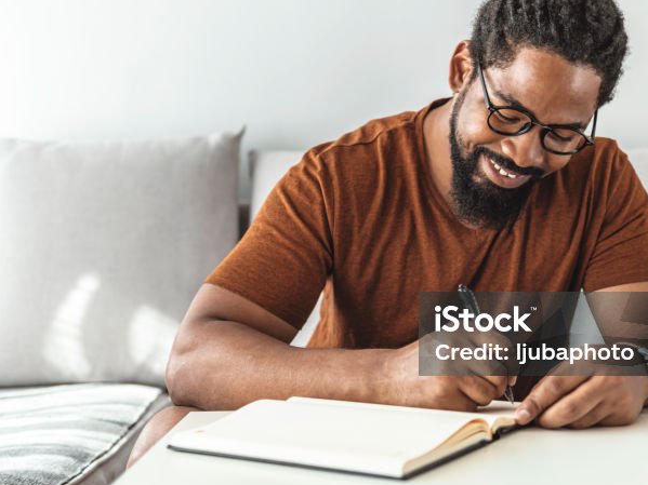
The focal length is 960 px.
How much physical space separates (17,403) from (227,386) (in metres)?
0.90

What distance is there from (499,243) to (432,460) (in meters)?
0.71

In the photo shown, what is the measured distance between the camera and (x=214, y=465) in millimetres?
787

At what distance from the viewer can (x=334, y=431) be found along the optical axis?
33.1 inches

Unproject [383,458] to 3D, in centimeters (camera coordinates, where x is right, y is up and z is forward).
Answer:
(5, -17, 75)

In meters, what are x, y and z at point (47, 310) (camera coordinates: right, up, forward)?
(-0.62, -0.15, 2.13)

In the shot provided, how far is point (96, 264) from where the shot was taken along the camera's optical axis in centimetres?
214

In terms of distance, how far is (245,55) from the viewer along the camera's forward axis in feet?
8.06

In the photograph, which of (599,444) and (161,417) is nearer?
(599,444)

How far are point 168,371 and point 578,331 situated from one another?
96cm

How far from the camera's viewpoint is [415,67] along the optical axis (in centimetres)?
243

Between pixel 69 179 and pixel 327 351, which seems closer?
pixel 327 351

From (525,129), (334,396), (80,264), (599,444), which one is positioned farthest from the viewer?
(80,264)

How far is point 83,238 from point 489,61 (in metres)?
1.13

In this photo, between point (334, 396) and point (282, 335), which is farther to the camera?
point (282, 335)

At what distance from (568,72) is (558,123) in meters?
0.07

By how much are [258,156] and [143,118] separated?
35 centimetres

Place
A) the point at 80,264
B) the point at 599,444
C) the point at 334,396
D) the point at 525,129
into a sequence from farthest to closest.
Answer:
the point at 80,264
the point at 525,129
the point at 334,396
the point at 599,444

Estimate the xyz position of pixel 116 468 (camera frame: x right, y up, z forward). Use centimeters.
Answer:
(-35, -38, 161)

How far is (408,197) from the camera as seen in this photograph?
1.46 metres

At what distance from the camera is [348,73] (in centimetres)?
245

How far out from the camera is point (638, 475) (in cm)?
78

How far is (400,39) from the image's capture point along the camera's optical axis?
2.43 m
